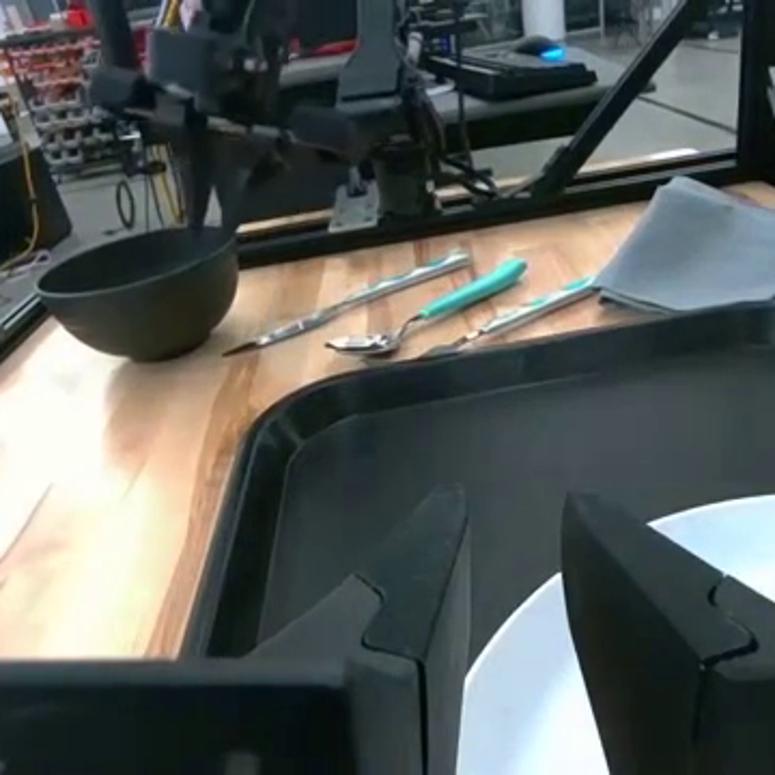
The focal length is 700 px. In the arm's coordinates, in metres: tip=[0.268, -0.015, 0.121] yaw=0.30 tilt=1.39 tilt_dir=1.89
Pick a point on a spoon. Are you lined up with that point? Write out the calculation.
Spoon: at (375, 345)
Spot straight below the gripper: below the image
Gap right in the image ≈ -0.088 m
Gap up in the image ≈ 0.373 m
Image right, in the arm's axes = (cos(yaw), sin(yaw)) = (cos(0.30), sin(0.30)) = (0.955, 0.296)
Image up, in the arm's axes = (-sin(yaw), cos(yaw)) = (-0.296, 0.955)
Move = gap right × image right + gap up × image up = -0.088 × (0.955, 0.296) + 0.373 × (-0.296, 0.955) = (-0.194, 0.330) m
New position = tip + move = (0.268, -0.015) + (-0.194, 0.330) = (0.074, 0.315) m
Distance to move = √((-0.194)² + 0.330²) = 0.383 m
Lined up (within 0.02 m)? 0.383 ≥ 0.02, so no
